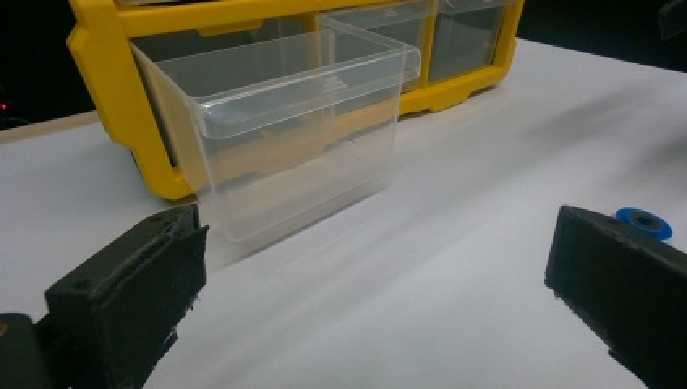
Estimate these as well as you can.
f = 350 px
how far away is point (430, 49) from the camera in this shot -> 324mm
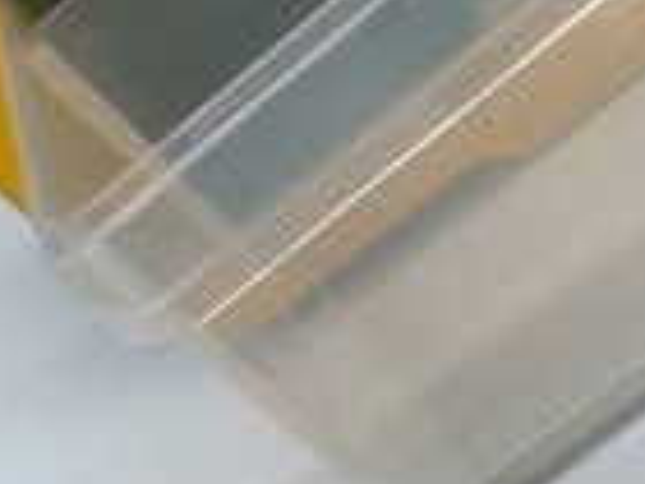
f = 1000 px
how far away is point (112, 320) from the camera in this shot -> 105mm
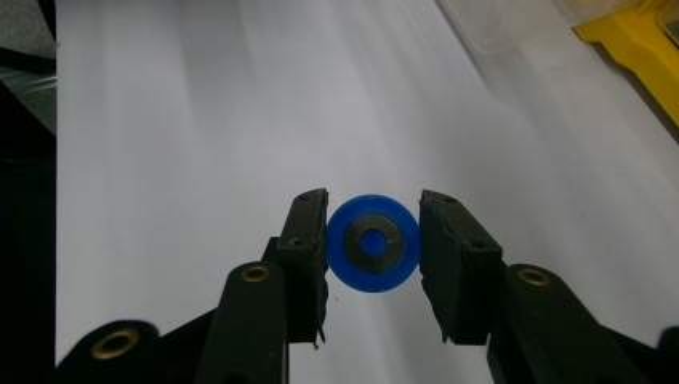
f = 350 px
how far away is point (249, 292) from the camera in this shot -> 63mm
